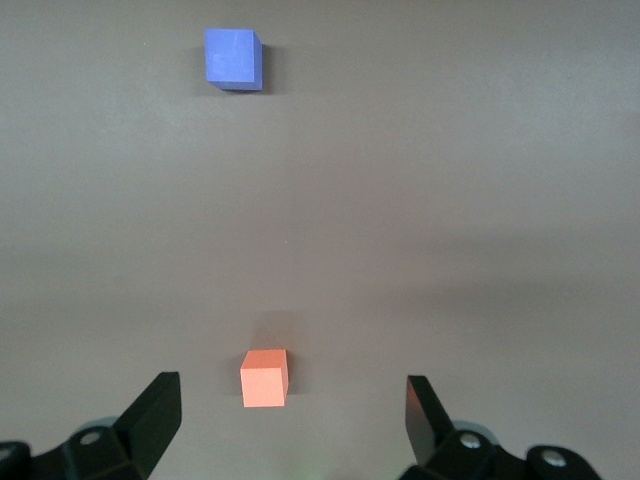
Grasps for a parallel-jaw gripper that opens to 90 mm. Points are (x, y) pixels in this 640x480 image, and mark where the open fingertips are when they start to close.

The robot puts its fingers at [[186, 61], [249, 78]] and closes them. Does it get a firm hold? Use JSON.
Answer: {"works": false, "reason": "finger_hits_object"}

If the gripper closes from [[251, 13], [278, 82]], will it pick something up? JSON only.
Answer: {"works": false, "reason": "slips"}

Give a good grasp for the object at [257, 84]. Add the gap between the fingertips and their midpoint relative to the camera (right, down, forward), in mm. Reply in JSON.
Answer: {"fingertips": [[204, 62], [267, 62]], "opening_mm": 81, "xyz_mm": [-112, -231, 498]}

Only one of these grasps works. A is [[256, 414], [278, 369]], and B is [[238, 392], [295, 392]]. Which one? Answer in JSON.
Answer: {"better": "B", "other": "finger_hits_object"}

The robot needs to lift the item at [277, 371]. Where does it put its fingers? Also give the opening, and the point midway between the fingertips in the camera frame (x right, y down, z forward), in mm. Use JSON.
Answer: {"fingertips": [[239, 382], [293, 380]], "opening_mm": 84, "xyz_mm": [-87, 217, 597]}

